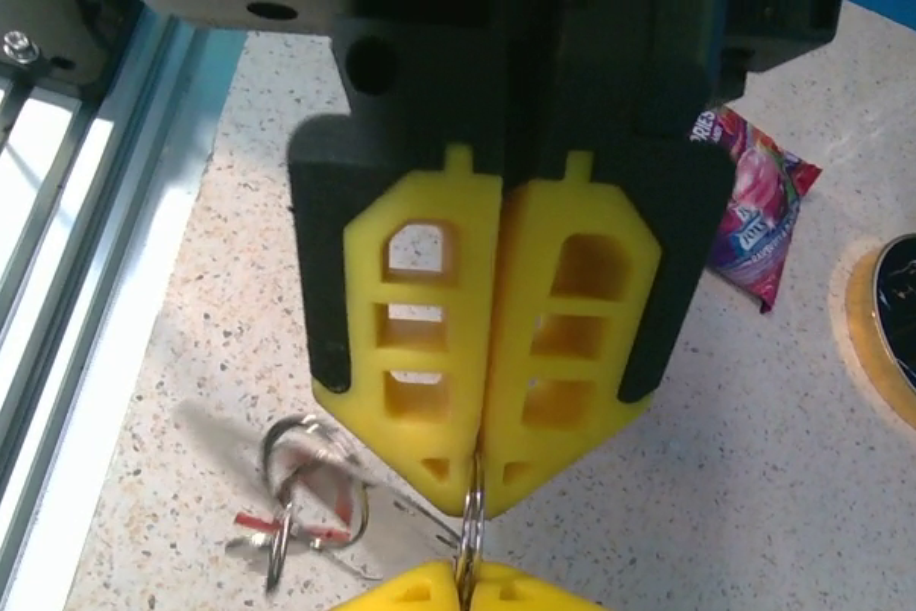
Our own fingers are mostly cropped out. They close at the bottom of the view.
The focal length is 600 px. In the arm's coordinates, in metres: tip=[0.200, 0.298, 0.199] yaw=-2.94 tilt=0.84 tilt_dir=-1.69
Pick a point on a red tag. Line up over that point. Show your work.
Red tag: pixel (259, 522)
Where the gripper would land: (326, 579)
Error right in the picture ≈ -0.031 m
Error up in the picture ≈ 0.025 m
Picture right, in the arm's axes = (cos(yaw), sin(yaw)) = (cos(-2.94), sin(-2.94)) = (-0.980, -0.200)
Picture up, in the arm's axes = (-sin(yaw), cos(yaw)) = (0.200, -0.980)
Move = error right · picture right + error up · picture up = -0.031 · (-0.980, -0.200) + 0.025 · (0.200, -0.980) = (0.035, -0.018) m
New position = tip + move = (0.200, 0.298) + (0.035, -0.018) = (0.235, 0.280) m
Distance to move = √(0.035² + (-0.018)²) = 0.039 m
Lined up before moving (within 0.02 m)? 0.039 ≥ 0.02, so no
